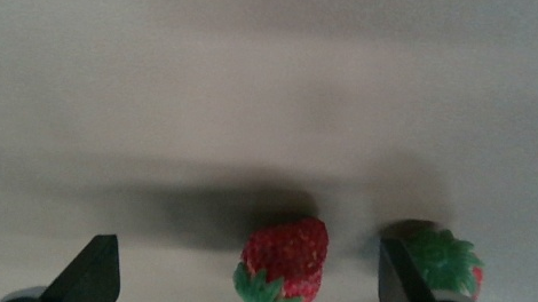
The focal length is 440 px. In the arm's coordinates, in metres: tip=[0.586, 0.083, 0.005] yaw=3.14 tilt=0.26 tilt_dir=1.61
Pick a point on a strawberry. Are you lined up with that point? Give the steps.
Strawberry: pixel (277, 276)
Going straight down, the gripper lands at: (253, 247)
Error right in the picture ≈ 0.009 m
Error up in the picture ≈ 0.000 m
Picture right, in the arm's axes = (cos(yaw), sin(yaw)) = (cos(3.14), sin(3.14)) = (-1.000, 0.002)
Picture up, in the arm's axes = (-sin(yaw), cos(yaw)) = (-0.002, -1.000)
Move = error right × picture right + error up × picture up = 0.009 × (-1.000, 0.002) + 0.000 × (-0.002, -1.000) = (-0.009, 0.000) m
Target = tip + move = (0.586, 0.083) + (-0.009, 0.000) = (0.577, 0.083) m
Length of the move = √((-0.009)² + 0.000²) = 0.009 m
Lined up (within 0.02 m)? 0.009 < 0.02, so yes
